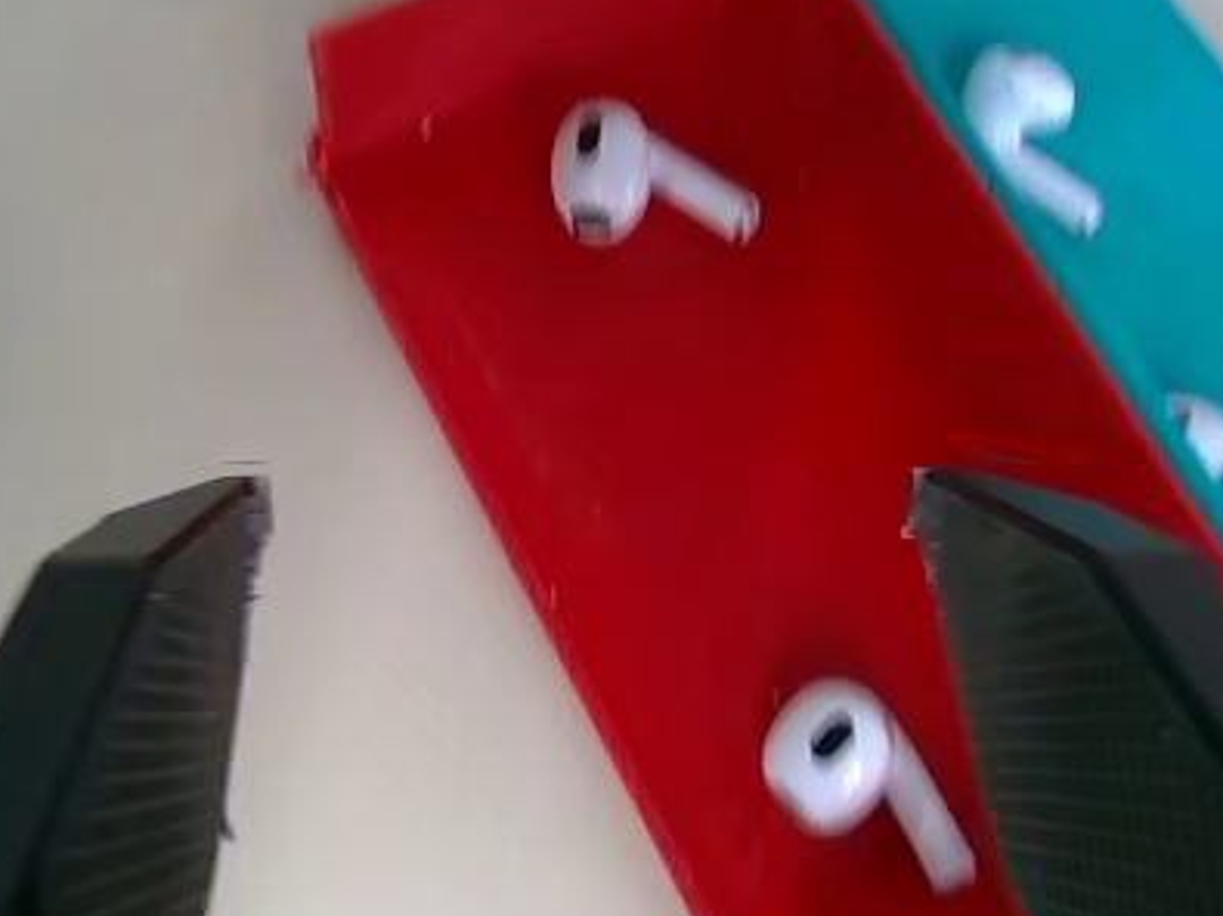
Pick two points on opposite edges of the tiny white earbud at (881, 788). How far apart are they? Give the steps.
Actual span ≈ 1.6 cm
Edges: (827, 834), (918, 758)
Span in pixels = √((918 - 827)² + (834 - 758)²) = 119 px
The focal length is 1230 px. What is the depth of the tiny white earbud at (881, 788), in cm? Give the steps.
Depth = focal length × actual span / span in pixels = 1230 × 1.6 / 119 = 16.5 cm
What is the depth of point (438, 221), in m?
0.19
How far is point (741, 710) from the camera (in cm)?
17.3
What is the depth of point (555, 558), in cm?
17.7
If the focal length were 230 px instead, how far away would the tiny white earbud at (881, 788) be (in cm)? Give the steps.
Depth = focal length × actual span / span in pixels = 230 × 1.6 / 119 = 3.1 cm
